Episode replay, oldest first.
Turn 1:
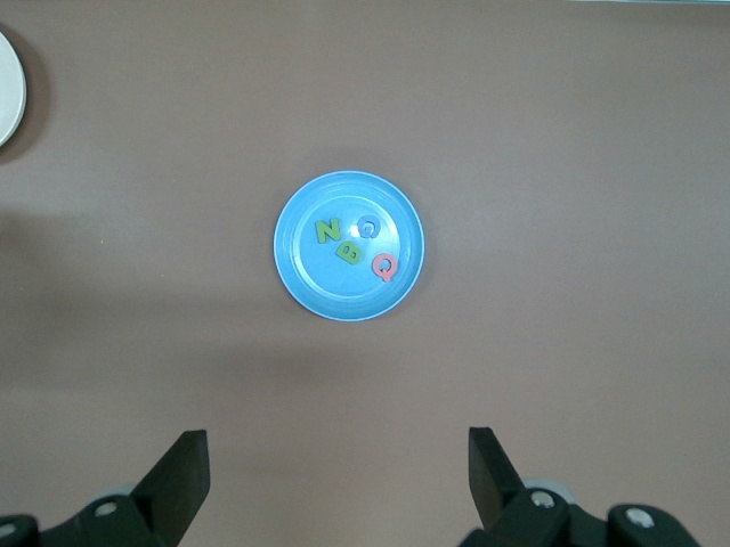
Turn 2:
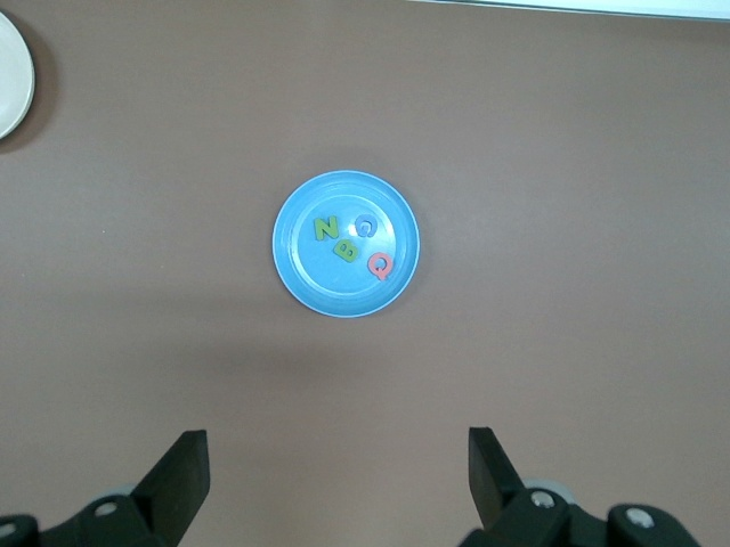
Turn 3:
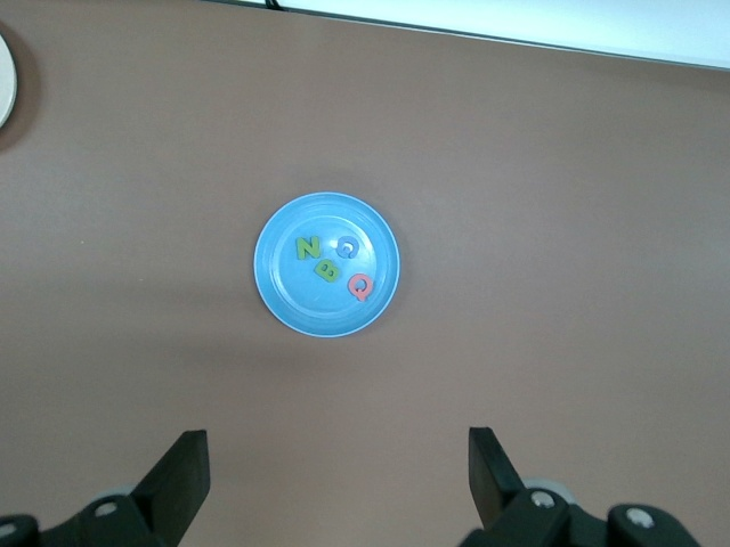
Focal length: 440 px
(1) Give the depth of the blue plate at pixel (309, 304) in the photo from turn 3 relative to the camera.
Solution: About 0.621m.
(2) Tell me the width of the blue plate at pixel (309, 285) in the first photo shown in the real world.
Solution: About 0.199m.
